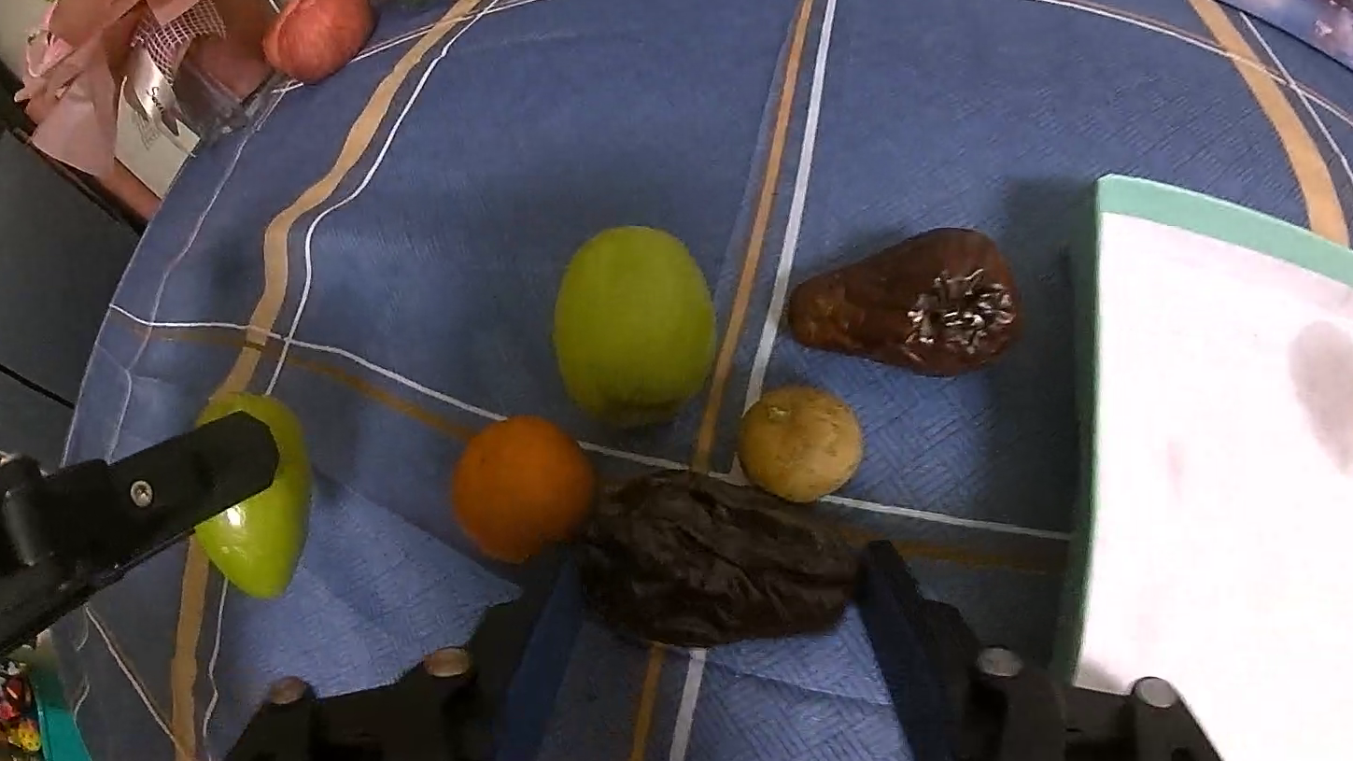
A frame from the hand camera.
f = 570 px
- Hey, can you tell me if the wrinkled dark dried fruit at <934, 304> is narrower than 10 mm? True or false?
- false
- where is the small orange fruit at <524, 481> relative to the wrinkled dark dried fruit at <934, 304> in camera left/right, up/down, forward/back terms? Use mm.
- left 88 mm; down 38 mm; forward 4 mm
